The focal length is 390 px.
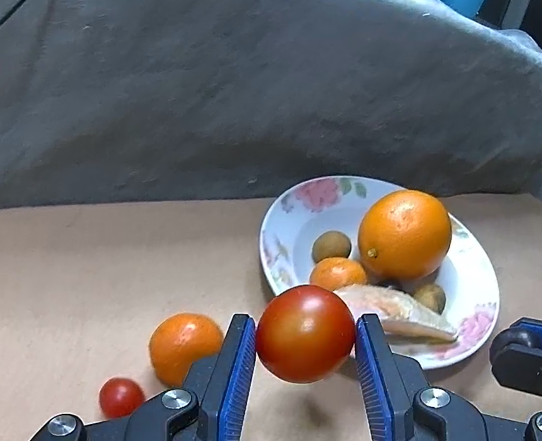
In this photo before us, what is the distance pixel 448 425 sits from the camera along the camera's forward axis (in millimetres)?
66

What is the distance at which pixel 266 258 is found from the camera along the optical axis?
0.241m

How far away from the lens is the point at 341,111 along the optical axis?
0.296 m

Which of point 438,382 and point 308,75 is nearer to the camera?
point 438,382

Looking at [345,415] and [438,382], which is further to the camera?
[438,382]

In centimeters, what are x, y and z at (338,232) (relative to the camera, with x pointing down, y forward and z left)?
(0.9, 27.9, -4.9)

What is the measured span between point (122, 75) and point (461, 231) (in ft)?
0.937

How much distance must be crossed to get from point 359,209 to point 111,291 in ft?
0.668

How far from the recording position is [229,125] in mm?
278

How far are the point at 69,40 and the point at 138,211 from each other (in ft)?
0.461

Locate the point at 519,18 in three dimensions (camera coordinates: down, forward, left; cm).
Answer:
(-76.8, 108.7, -91.1)

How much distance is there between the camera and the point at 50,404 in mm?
164

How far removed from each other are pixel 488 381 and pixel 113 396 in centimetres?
23.3

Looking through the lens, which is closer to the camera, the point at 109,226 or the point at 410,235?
the point at 410,235

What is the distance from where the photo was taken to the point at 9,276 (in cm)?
21.6

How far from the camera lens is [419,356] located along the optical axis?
20.6 centimetres

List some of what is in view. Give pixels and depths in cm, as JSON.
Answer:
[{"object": "large tomato", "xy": [305, 333], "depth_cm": 11.3}, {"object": "loose mandarin", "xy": [186, 349], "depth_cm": 17.8}, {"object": "small mandarin", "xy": [337, 274], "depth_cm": 23.5}, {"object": "floral plate", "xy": [478, 311], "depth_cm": 23.9}, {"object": "cherry tomato", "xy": [121, 396], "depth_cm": 16.2}]

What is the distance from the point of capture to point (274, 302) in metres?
0.126
